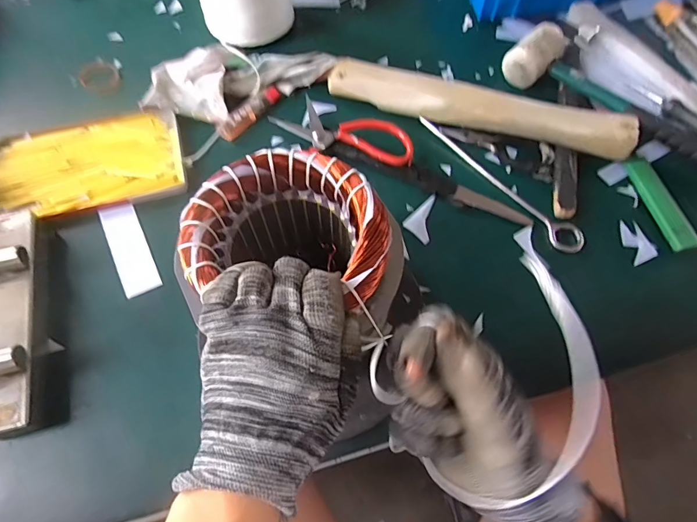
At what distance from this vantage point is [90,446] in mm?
336

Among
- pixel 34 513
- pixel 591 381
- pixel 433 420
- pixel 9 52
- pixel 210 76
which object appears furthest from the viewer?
pixel 9 52

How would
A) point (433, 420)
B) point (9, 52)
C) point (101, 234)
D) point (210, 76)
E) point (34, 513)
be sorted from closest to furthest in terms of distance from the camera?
point (433, 420) < point (34, 513) < point (101, 234) < point (210, 76) < point (9, 52)

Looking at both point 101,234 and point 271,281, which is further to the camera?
point 101,234

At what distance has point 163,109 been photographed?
18.54 inches

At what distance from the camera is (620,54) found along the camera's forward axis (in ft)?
1.71

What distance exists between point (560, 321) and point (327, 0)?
1.839 ft

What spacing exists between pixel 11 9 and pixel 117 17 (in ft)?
0.45

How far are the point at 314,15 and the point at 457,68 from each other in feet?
0.71

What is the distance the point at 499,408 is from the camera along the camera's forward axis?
21.1 cm

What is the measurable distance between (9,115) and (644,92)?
756 millimetres

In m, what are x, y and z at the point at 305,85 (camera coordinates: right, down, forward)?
(-0.051, -0.214, 0.506)

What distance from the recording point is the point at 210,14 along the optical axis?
513 millimetres

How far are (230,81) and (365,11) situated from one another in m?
0.24

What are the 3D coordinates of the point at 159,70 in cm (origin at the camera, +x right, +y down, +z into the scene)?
(-22.3, -22.6, 49.9)

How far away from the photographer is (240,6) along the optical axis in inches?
19.55

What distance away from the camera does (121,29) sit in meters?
0.55

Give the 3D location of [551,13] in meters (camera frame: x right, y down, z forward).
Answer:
(0.288, -0.349, 0.572)

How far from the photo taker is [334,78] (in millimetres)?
476

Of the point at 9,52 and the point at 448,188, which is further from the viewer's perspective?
the point at 9,52

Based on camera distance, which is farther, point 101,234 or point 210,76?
point 210,76

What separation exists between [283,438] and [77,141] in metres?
0.42

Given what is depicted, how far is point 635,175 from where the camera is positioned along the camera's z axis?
0.44 metres
